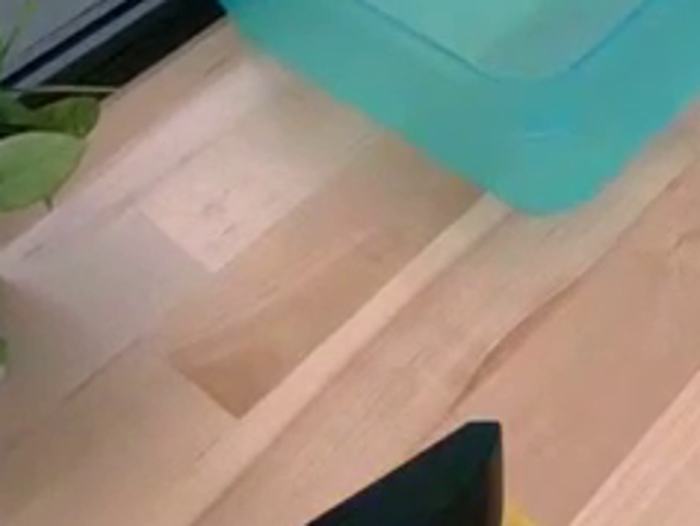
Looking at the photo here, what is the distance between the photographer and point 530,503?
0.814ft

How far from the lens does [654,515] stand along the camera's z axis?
9.31 inches

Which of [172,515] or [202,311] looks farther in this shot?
[202,311]

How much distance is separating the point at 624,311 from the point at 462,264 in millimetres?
54

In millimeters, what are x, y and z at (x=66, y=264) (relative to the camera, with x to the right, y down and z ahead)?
(-89, 1, 341)

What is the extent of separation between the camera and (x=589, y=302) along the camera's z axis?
281 mm

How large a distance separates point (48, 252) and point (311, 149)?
9.1 centimetres

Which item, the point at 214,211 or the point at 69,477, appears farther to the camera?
the point at 214,211

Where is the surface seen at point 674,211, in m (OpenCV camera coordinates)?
(0.103, -0.017, 0.292)

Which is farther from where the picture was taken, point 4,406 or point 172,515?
point 4,406

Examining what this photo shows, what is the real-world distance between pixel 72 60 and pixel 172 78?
0.034m

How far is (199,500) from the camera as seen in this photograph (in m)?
0.275

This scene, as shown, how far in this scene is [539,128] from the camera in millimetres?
264

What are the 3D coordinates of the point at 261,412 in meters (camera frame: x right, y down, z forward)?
(-0.024, 0.043, 0.287)

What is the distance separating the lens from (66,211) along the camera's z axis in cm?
35.5

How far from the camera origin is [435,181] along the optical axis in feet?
1.065

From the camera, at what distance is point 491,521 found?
94 mm

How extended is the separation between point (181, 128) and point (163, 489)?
0.142m

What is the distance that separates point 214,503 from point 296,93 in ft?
0.521

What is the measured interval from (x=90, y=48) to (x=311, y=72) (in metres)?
0.080

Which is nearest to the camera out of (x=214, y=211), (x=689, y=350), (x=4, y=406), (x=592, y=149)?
(x=689, y=350)

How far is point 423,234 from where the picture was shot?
31.2 cm

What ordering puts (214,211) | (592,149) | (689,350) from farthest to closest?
(214,211)
(592,149)
(689,350)
